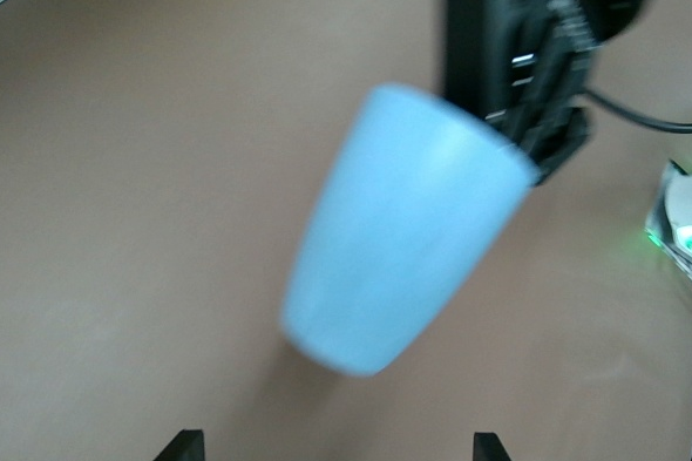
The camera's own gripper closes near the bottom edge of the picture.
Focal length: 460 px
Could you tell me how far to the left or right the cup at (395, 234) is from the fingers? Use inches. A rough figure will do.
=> Right 1 in
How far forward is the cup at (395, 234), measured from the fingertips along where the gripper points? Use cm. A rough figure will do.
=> About 6 cm
